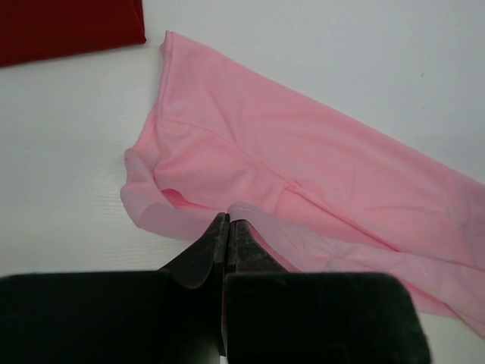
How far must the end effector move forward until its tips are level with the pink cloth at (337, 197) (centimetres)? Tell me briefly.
Still 14.9 centimetres.

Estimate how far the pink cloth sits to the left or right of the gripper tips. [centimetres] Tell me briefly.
Best guess: 12.7 centimetres right.

